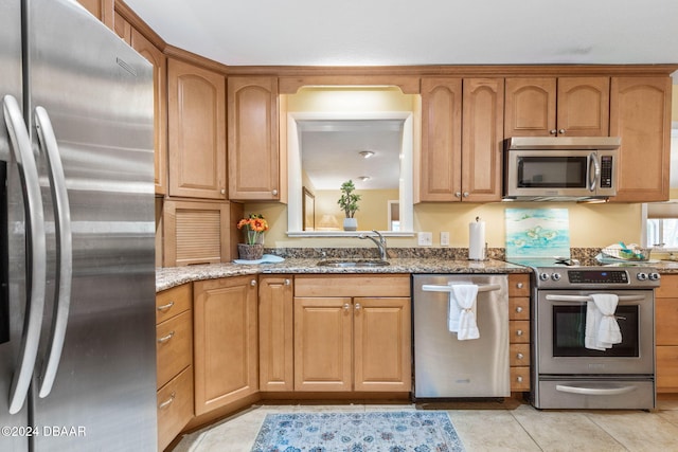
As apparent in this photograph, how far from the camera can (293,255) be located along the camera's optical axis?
8.70 feet

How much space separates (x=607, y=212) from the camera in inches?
104

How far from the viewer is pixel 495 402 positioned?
2115 mm

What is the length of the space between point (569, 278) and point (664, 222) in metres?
1.47

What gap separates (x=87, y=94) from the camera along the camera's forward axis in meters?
0.80

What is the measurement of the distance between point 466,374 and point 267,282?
1.40m

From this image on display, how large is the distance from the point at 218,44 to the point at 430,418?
2.68 m

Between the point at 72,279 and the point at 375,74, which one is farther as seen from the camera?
the point at 375,74

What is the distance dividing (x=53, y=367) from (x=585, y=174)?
2.88 meters

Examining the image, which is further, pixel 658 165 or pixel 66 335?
pixel 658 165

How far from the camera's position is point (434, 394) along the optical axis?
2.04 metres

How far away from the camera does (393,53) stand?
2.15 meters

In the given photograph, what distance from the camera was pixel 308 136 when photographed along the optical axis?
2785 mm

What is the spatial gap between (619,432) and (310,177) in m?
2.63

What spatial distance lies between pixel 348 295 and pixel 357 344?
316 millimetres

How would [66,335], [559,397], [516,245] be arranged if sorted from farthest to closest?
[516,245], [559,397], [66,335]

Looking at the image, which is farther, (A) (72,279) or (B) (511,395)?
(B) (511,395)

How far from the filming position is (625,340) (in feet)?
6.57

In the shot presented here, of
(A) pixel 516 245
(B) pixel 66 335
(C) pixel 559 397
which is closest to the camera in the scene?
(B) pixel 66 335

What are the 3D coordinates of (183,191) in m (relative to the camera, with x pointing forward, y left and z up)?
(2.11, 1.02, 0.23)

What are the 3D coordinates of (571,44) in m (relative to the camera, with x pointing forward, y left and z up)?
(2.06, -1.49, 1.16)

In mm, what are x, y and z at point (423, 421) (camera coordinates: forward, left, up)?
(1926, -506, -1176)

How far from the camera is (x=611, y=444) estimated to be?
174 cm
